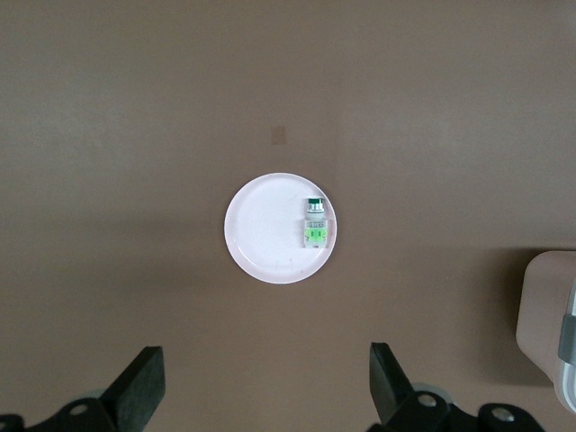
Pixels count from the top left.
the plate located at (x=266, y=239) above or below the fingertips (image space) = above
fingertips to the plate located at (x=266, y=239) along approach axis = 16.8 in
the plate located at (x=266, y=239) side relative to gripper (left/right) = left
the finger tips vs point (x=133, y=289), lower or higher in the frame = lower
